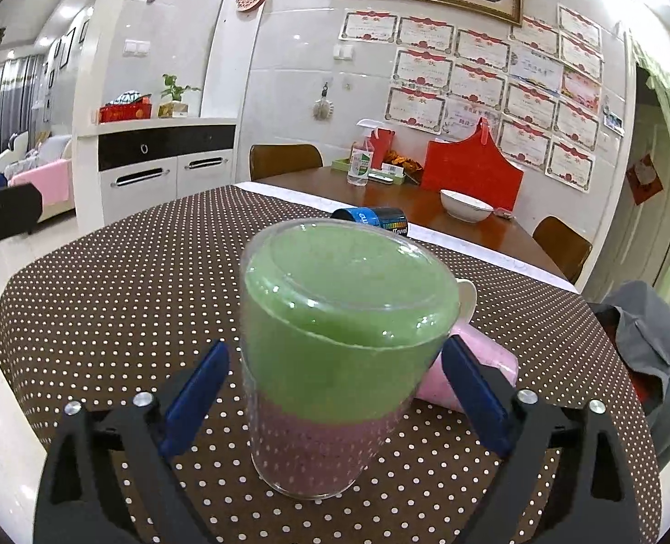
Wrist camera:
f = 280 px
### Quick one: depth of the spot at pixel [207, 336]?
approximately 21.6 centimeters

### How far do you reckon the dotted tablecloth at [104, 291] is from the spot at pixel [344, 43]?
approximately 147.9 centimeters

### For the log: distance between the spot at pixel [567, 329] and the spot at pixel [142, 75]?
approximately 188.2 centimeters

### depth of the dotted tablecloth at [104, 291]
approximately 22.4 centimeters

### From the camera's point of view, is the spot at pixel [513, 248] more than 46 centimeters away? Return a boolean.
true

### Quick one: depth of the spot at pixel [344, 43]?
approximately 108.1 centimeters

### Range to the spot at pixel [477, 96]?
approximately 99.1 centimeters

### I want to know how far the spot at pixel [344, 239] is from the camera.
approximately 9.2 centimeters

